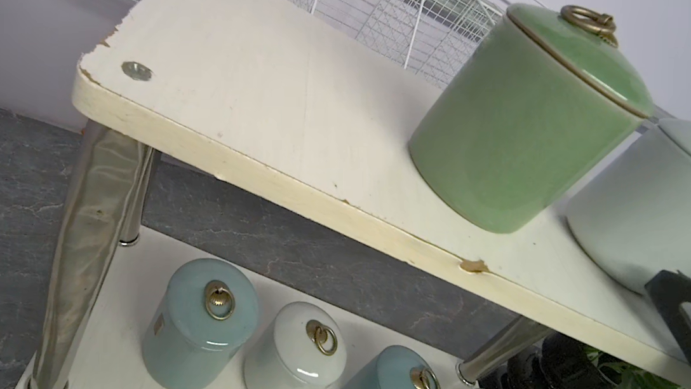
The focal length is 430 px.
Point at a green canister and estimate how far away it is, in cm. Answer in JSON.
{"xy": [546, 99], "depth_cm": 18.6}
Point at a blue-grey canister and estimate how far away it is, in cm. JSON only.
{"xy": [207, 316], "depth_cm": 33.9}
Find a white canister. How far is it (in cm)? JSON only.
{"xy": [296, 358], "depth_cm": 36.5}
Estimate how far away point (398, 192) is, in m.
0.21
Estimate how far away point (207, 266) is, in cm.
37.2
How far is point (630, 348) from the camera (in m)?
0.23
